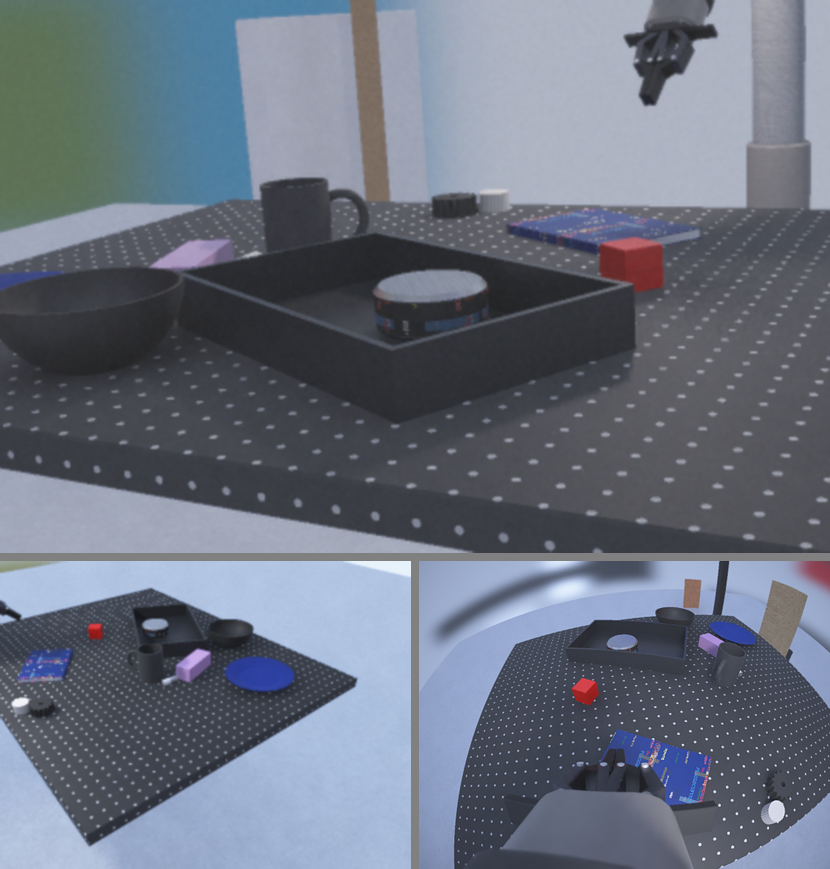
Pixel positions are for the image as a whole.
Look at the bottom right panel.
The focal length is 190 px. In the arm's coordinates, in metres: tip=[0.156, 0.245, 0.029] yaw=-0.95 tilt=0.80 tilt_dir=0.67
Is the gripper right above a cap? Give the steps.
Cap: at (773, 813)
Spot straight below the gripper: (626, 794)
Gap right in the image ~ 0.224 m
Gap up in the image ~ -0.063 m
Image right, in the arm's axes = (cos(yaw), sin(yaw)) = (cos(-0.95), sin(-0.95)) = (0.582, -0.813)
Image up, in the arm's axes = (-sin(yaw), cos(yaw)) = (0.813, 0.582)
Move = gap right * image right + gap up * image up = 0.224 * (0.582, -0.813) + (-0.063) * (0.813, 0.582) = (0.079, -0.219) m
Target = tip + move = (0.156, 0.245) + (0.079, -0.219) = (0.235, 0.026) m
Distance to move = sqrt(0.079**2 + (-0.219)**2) = 0.233 m
Lined up (within 0.02 m)? 0.233 >= 0.02, so no
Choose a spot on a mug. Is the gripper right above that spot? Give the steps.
Mug: at (730, 664)
Spot straight below the gripper: (626, 794)
Gap right in the image ~ 0.228 m
Gap up in the image ~ 0.234 m
Image right, in the arm's axes = (cos(yaw), sin(yaw)) = (cos(-0.95), sin(-0.95)) = (0.582, -0.813)
Image up, in the arm's axes = (-sin(yaw), cos(yaw)) = (0.813, 0.582)
Move = gap right * image right + gap up * image up = 0.228 * (0.582, -0.813) + 0.234 * (0.813, 0.582) = (0.323, -0.049) m
Target = tip + move = (0.156, 0.245) + (0.323, -0.049) = (0.479, 0.196) m
Distance to move = sqrt(0.323**2 + (-0.049)**2) = 0.327 m
Lined up (within 0.02 m)? 0.327 >= 0.02, so no
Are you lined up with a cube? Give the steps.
Cube: at (585, 691)
Spot straight below the gripper: (626, 794)
Gap right in the image ~ -0.079 m
Gap up in the image ~ 0.192 m
Image right, in the arm's axes = (cos(yaw), sin(yaw)) = (cos(-0.95), sin(-0.95)) = (0.582, -0.813)
Image up, in the arm's axes = (-sin(yaw), cos(yaw)) = (0.813, 0.582)
Move = gap right * image right + gap up * image up = -0.079 * (0.582, -0.813) + 0.192 * (0.813, 0.582) = (0.110, 0.176) m
Target = tip + move = (0.156, 0.245) + (0.110, 0.176) = (0.266, 0.421) m
Distance to move = sqrt(0.110**2 + 0.176**2) = 0.208 m
Lined up (within 0.02 m)? 0.208 >= 0.02, so no
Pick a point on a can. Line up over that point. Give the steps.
Can: at (623, 643)
Spot straight below the gripper: (626, 794)
Gap right in the image ~ -0.009 m
Gap up in the image ~ 0.371 m
Image right, in the arm's axes = (cos(yaw), sin(yaw)) = (cos(-0.95), sin(-0.95)) = (0.582, -0.813)
Image up, in the arm's axes = (-sin(yaw), cos(yaw)) = (0.813, 0.582)
Move = gap right * image right + gap up * image up = -0.009 * (0.582, -0.813) + 0.371 * (0.813, 0.582) = (0.296, 0.223) m
Target = tip + move = (0.156, 0.245) + (0.296, 0.223) = (0.452, 0.468) m
Distance to move = sqrt(0.296**2 + 0.223**2) = 0.371 m
Lined up already (within 0.02 m)? 0.371 >= 0.02, so no
